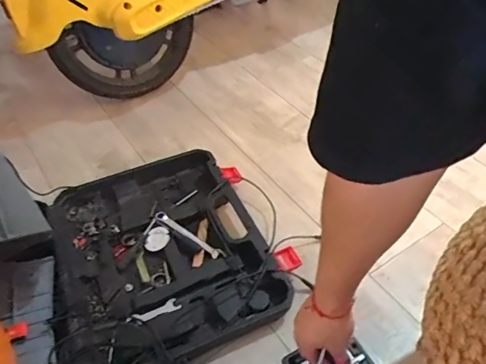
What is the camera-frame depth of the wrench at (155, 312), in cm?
72.5
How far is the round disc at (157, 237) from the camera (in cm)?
82.7
